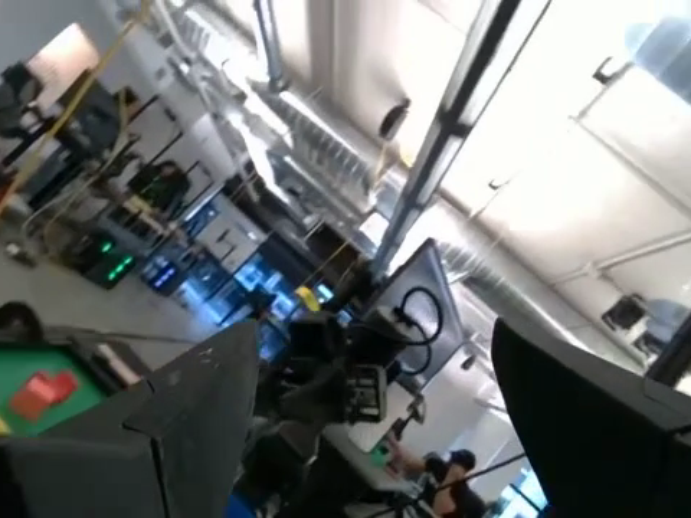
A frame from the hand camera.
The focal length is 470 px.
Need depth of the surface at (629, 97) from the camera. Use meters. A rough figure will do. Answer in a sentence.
I'd estimate 2.1m.
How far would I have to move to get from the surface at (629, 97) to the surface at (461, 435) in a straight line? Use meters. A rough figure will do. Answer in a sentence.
They're about 3.1m apart.
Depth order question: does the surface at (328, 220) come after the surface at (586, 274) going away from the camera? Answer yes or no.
yes
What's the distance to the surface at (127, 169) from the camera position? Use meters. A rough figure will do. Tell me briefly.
4.3m or so.
